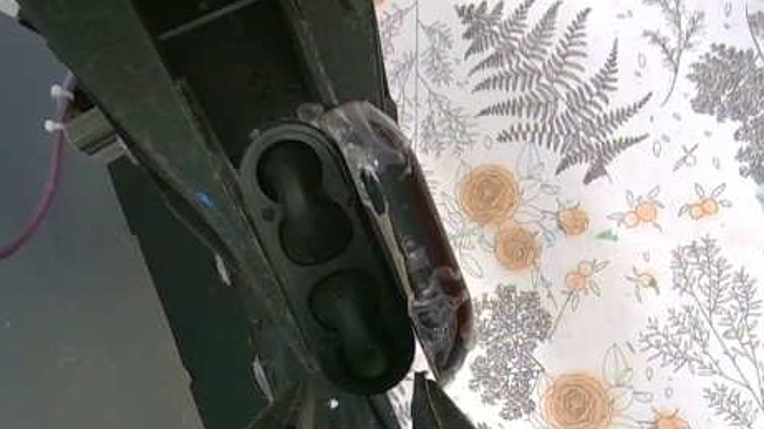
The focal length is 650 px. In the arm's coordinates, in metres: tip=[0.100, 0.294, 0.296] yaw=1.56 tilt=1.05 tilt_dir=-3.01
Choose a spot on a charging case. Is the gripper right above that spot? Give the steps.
Charging case: pixel (327, 260)
Spot straight below the gripper: (370, 393)
Error right in the image: about -0.006 m
Error up in the image: about 0.029 m
Image right, in the arm's axes = (cos(yaw), sin(yaw)) = (cos(1.56), sin(1.56)) = (0.011, 1.000)
Image up, in the arm's axes = (-sin(yaw), cos(yaw)) = (-1.000, 0.011)
Move = error right * image right + error up * image up = -0.006 * (0.011, 1.000) + 0.029 * (-1.000, 0.011) = (-0.029, -0.006) m
New position = tip + move = (0.100, 0.294) + (-0.029, -0.006) = (0.071, 0.288) m
Length of the move = sqrt((-0.029)^2 + (-0.006)^2) = 0.030 m
Lined up (within 0.02 m)? 0.030 >= 0.02, so no
